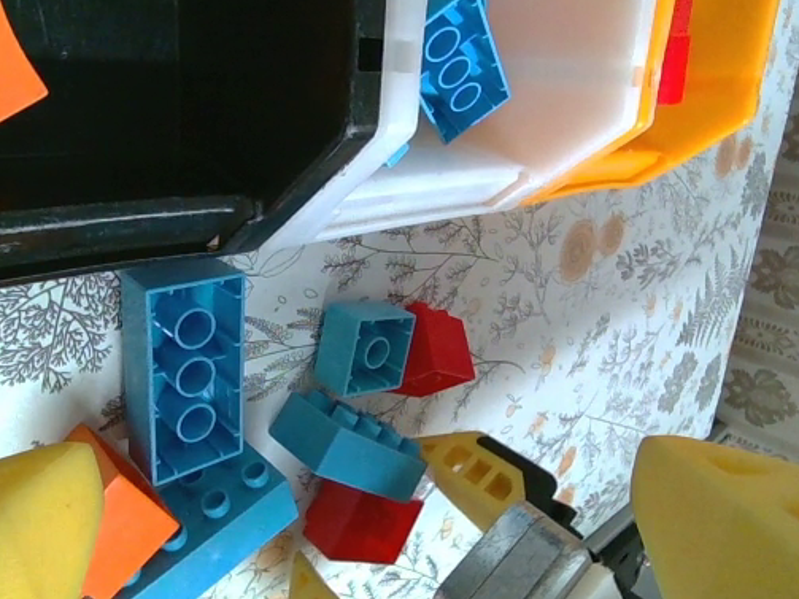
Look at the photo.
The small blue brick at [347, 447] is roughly 1.0 inches across.
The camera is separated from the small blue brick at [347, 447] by 9.0 inches.
